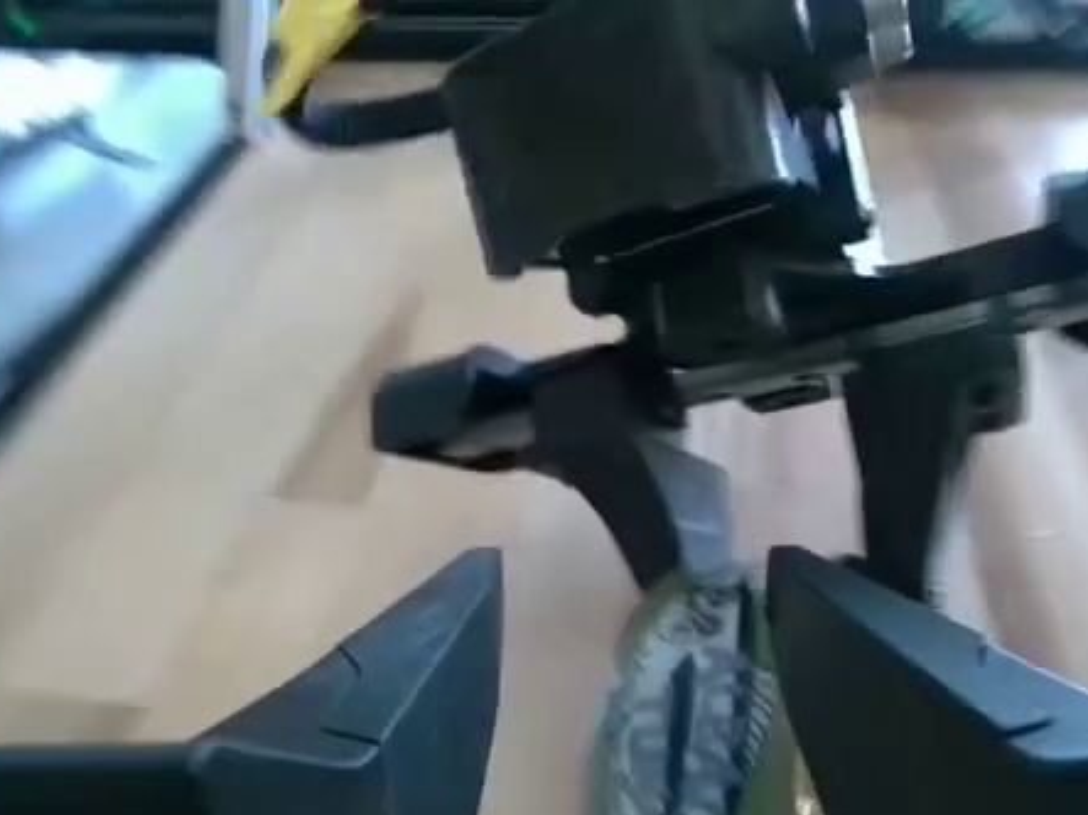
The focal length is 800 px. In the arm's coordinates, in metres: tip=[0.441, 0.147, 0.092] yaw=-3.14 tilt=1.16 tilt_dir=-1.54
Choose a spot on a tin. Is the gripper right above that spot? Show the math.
Tin: at (683, 700)
Spot straight below the gripper: (647, 660)
Gap right in the picture ≈ 0.005 m
Gap up in the picture ≈ -0.008 m
Picture right, in the arm's axes = (cos(yaw), sin(yaw)) = (cos(-3.14), sin(-3.14)) = (-1.000, -0.002)
Picture up, in the arm's axes = (-sin(yaw), cos(yaw)) = (0.002, -1.000)
Move = gap right × picture right + gap up × picture up = 0.005 × (-1.000, -0.002) + (-0.008) × (0.002, -1.000) = (-0.005, 0.008) m
New position = tip + move = (0.441, 0.147) + (-0.005, 0.008) = (0.436, 0.155) m
Length of the move = √((-0.005)² + 0.008²) = 0.009 m
Lined up (within 0.02 m)? 0.009 < 0.02, so yes
